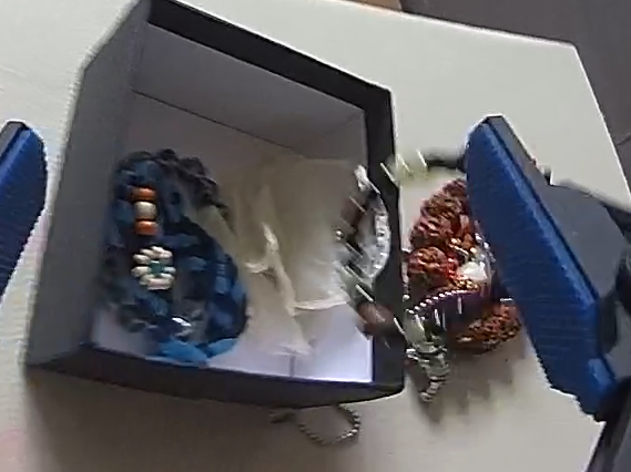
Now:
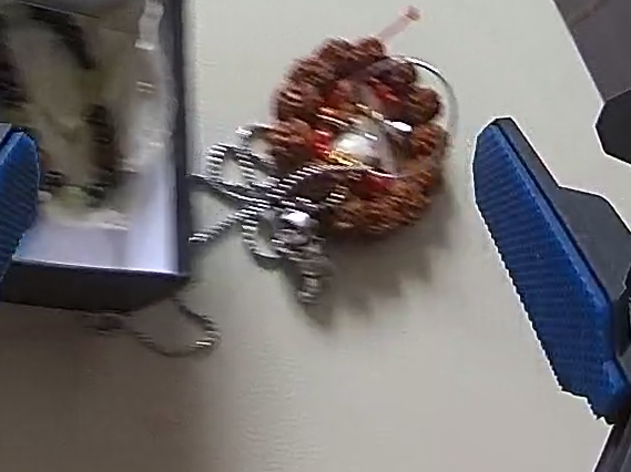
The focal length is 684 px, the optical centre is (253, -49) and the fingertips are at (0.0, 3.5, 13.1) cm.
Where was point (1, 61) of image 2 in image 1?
[208, 183]
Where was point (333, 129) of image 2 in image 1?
[459, 257]
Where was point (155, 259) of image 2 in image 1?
[353, 373]
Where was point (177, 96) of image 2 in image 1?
[383, 249]
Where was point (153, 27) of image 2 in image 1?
[369, 178]
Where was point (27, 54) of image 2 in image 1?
[233, 181]
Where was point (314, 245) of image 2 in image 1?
[441, 355]
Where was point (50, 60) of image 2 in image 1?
[254, 189]
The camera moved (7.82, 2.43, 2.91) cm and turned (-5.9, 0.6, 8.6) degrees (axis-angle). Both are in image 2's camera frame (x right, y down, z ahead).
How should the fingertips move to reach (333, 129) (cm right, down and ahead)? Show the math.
Same point in image 1: (459, 257)
Lens distortion: too large to triangulate
Depth by eye: about 26.7 cm
Right of the camera: about 3.2 cm
Down from the camera: about 7.2 cm
Offset = (right, down, depth) - fingertips = (3.2, 7.2, 26.7) - (0.0, 3.5, 13.1) = (3.2, 3.7, 13.6) cm
Would the fingertips close on that exact spot? no
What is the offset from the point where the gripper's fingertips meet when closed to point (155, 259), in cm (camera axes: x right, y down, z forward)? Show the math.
Same point in image 1: (353, 373)
Lens distortion: too large to triangulate
Depth by eye: about 18.1 cm
Right of the camera: about -2.8 cm
Down from the camera: about 8.9 cm
Offset = (right, down, depth) - fingertips = (-2.8, 8.9, 18.1) - (0.0, 3.5, 13.1) = (-2.8, 5.4, 5.0) cm
Would the fingertips close on that exact spot? no
